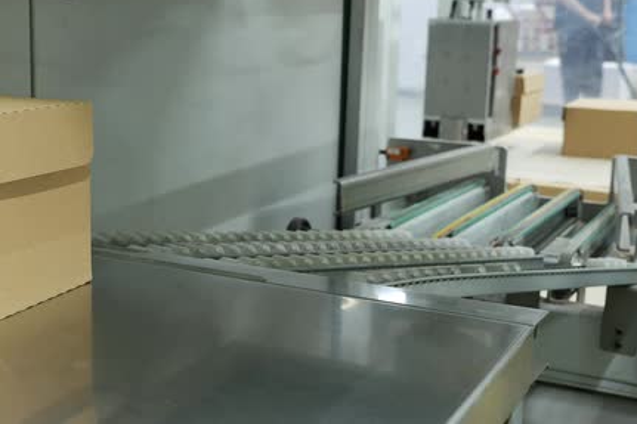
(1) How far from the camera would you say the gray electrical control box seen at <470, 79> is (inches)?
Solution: 154.7
